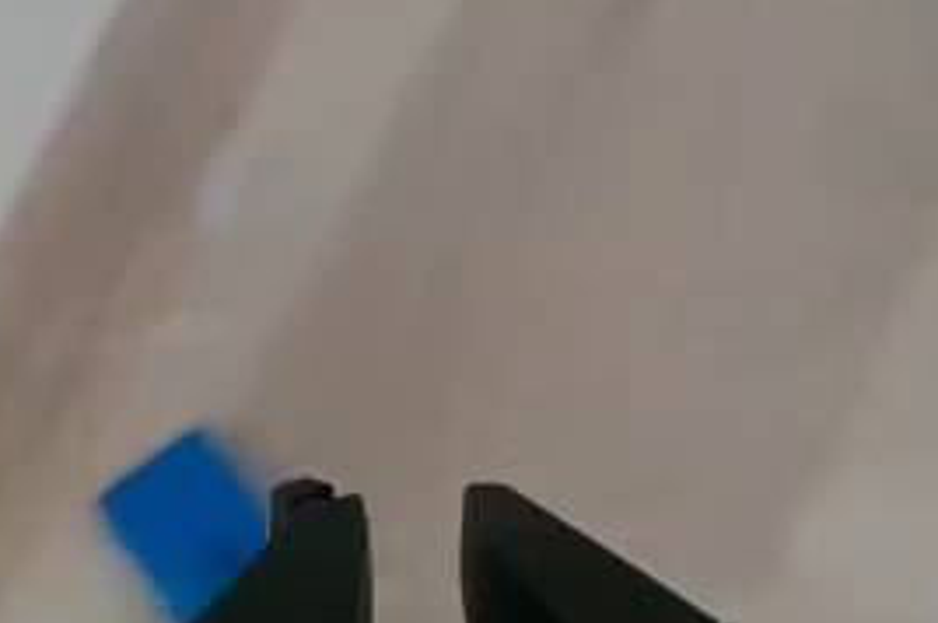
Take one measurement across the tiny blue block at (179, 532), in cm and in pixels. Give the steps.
Physical span ≈ 2.3 cm
Edges: (133, 566), (253, 481)
Span in pixels = √((253 - 133)² + (566 - 481)²) = 147 px
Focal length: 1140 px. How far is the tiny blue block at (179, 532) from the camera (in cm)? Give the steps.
Distance = focal length × physical span / span in pixels = 1140 × 2.3 / 147 = 17.8 cm
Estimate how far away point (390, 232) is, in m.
0.19
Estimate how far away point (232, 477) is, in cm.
18.3
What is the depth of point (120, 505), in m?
0.18
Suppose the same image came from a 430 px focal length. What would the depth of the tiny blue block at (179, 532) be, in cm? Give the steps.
Distance = focal length × physical span / span in pixels = 430 × 2.3 / 147 = 6.7 cm
